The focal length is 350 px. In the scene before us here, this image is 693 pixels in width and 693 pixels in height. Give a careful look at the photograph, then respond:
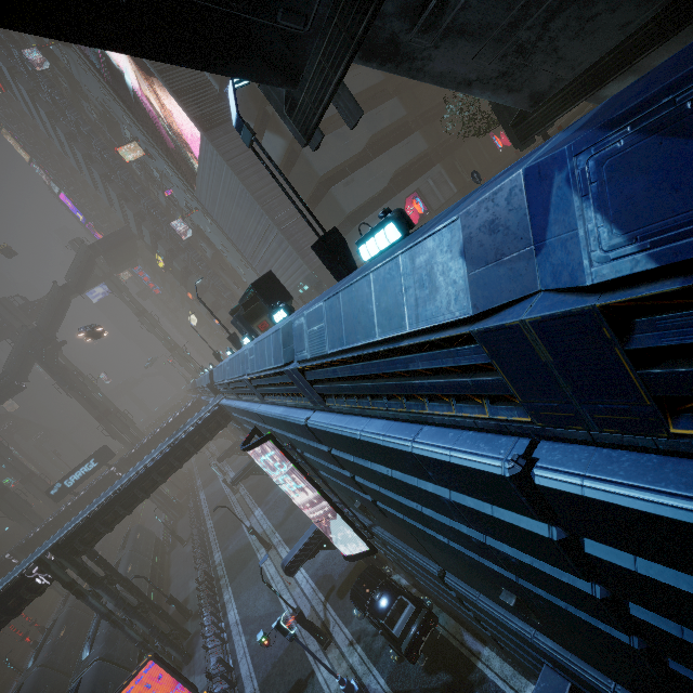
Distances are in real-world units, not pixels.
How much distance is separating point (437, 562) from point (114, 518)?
2212 cm

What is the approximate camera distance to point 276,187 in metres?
26.2

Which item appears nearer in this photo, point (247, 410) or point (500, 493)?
point (500, 493)

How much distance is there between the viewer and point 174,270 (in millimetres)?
50875

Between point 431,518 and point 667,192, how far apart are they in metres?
5.91

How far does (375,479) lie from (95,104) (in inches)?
2019

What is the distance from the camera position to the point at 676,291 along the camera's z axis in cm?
197

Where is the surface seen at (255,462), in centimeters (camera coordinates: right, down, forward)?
(-886, 1127, 3356)

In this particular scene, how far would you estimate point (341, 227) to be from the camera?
86.6 ft

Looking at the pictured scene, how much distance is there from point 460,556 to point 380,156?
86.7 feet

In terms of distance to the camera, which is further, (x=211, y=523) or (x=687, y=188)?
(x=211, y=523)

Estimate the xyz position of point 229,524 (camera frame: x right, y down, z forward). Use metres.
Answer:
(-12.70, 19.26, 37.47)

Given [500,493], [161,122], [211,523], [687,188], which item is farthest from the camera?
[211,523]

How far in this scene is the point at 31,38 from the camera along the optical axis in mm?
38375

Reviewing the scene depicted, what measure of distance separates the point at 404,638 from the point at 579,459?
14867mm

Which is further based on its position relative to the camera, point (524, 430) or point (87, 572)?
point (87, 572)

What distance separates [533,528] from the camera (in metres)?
3.77

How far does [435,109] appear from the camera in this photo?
31.6m

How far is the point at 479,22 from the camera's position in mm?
6727

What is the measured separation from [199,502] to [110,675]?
30.0 meters

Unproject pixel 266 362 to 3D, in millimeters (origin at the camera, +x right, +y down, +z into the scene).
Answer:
(-2254, 445, 9812)

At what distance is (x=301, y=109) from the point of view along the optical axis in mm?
6746

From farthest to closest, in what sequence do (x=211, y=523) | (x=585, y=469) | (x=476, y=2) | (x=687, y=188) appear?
1. (x=211, y=523)
2. (x=476, y=2)
3. (x=585, y=469)
4. (x=687, y=188)
